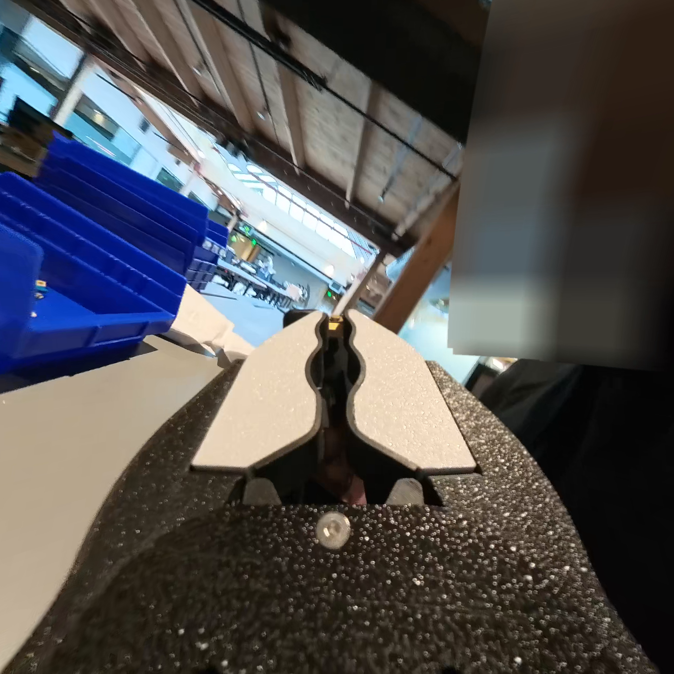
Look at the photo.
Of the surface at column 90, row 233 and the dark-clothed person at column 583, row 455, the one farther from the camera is the surface at column 90, row 233.
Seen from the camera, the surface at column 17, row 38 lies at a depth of 14.3 feet.
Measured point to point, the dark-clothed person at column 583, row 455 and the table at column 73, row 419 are 1.2 feet apart.
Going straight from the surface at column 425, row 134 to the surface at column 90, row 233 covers 12.7 feet.
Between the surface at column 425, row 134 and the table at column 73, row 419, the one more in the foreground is the table at column 73, row 419.
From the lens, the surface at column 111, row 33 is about 15.3 feet away.
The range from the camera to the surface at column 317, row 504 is 0.6 feet.
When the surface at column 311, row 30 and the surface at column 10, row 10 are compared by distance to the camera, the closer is the surface at column 311, row 30.
